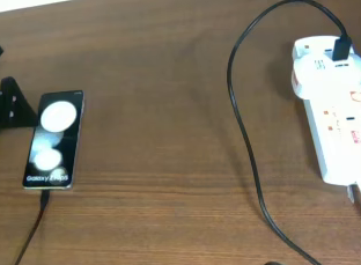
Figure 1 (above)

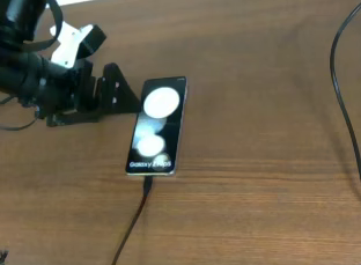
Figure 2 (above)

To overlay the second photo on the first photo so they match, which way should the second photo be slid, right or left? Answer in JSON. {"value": "left"}
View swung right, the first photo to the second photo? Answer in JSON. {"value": "no"}
